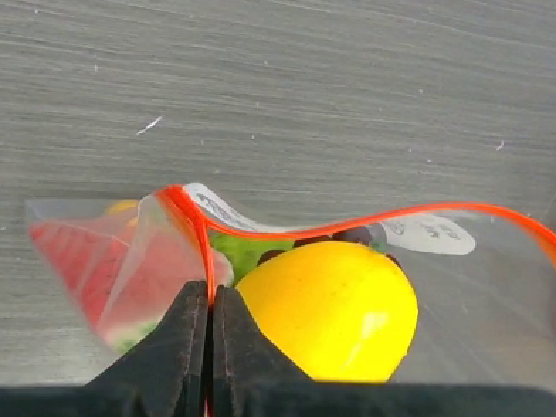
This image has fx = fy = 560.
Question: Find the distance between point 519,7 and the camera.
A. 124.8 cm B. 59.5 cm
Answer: B. 59.5 cm

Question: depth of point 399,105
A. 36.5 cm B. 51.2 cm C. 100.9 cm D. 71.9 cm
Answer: B. 51.2 cm

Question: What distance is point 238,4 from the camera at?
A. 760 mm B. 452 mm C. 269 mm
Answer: B. 452 mm

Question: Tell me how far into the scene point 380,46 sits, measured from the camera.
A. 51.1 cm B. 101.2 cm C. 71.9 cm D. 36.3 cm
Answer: A. 51.1 cm

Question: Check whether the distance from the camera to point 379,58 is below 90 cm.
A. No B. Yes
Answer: B. Yes

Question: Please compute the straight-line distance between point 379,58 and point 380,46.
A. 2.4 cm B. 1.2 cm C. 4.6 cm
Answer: B. 1.2 cm

